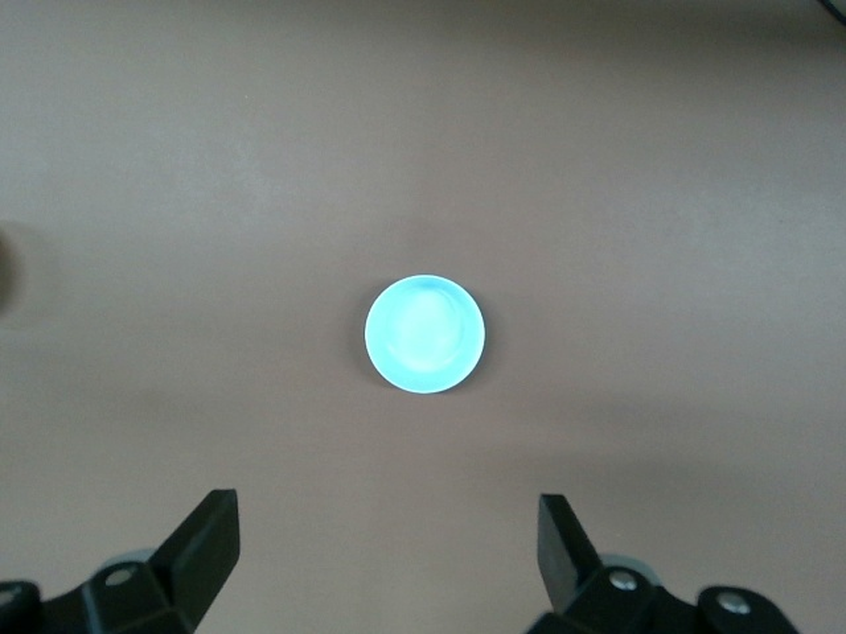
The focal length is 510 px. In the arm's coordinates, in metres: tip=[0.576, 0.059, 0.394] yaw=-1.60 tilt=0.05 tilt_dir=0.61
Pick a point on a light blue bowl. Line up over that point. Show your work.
Light blue bowl: pixel (424, 329)
Spot straight below the gripper: (424, 347)
Error right in the image ≈ 0.001 m
Error up in the image ≈ 0.019 m
Image right, in the arm's axes = (cos(yaw), sin(yaw)) = (cos(-1.60), sin(-1.60)) = (-0.029, -1.000)
Image up, in the arm's axes = (-sin(yaw), cos(yaw)) = (1.000, -0.029)
Move = error right × image right + error up × image up = 0.001 × (-0.029, -1.000) + 0.019 × (1.000, -0.029) = (0.019, -0.002) m
New position = tip + move = (0.576, 0.059) + (0.019, -0.002) = (0.595, 0.057) m
Distance to move = √(0.019² + (-0.002)²) = 0.019 m
Lined up to begin with (within 0.02 m)? 0.019 < 0.02, so yes
